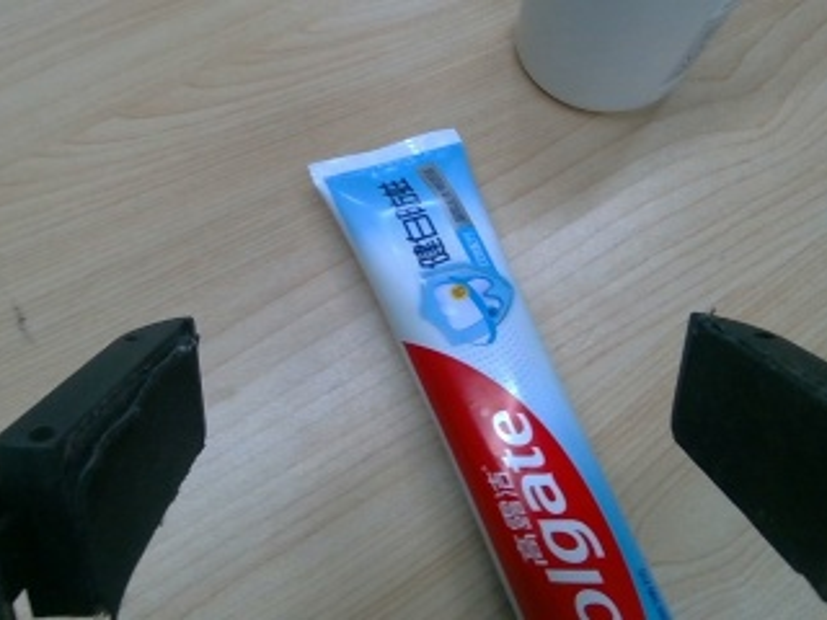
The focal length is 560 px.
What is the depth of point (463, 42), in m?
0.236
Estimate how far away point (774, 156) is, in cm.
21.6
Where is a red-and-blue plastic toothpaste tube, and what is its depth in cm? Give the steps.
Location: (479, 375)
Edge pixels: (434, 415), (550, 365)
Size in the image = √((550 - 434)² + (415 - 365)²) = 126 px
True size ≈ 3.8 cm
Depth = focal length × true size / size in the image = 560 × 3.8 / 126 = 16.9 cm
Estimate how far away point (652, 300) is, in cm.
19.8
